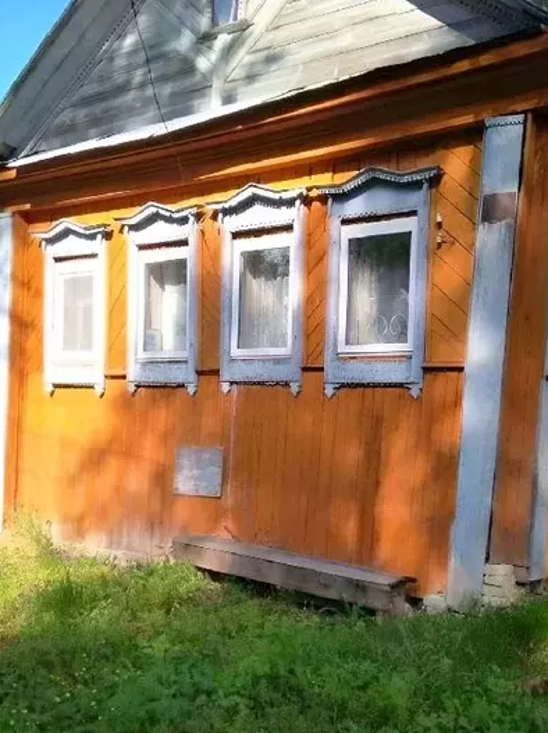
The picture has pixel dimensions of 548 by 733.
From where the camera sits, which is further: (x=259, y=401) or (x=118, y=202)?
(x=118, y=202)

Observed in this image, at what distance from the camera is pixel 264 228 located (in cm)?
711

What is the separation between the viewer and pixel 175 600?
6.33m

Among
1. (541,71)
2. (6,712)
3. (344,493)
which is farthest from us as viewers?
(344,493)

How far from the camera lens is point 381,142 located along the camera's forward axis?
629cm

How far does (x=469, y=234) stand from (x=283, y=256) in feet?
5.96

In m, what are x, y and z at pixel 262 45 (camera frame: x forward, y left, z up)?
(7.42, 0.10, 2.87)

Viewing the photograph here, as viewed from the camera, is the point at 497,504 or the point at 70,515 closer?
the point at 497,504

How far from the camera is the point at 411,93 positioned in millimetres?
5996

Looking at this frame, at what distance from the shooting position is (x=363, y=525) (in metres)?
6.20

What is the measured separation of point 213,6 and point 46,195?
2.71 metres

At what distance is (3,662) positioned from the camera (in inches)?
189

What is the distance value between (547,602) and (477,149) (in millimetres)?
3223

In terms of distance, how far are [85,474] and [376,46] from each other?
16.6 ft

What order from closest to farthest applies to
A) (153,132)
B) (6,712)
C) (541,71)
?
1. (6,712)
2. (541,71)
3. (153,132)

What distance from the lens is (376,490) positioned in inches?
243

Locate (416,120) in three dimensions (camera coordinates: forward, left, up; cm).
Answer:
(610, -107, 184)

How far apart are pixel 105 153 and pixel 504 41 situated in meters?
4.19

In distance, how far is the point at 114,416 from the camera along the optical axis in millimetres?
8270

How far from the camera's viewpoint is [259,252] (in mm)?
7232

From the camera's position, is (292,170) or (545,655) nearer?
(545,655)

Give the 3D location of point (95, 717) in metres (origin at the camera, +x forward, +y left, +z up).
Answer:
(3.92, 0.89, -1.74)

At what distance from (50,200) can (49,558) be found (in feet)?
12.7
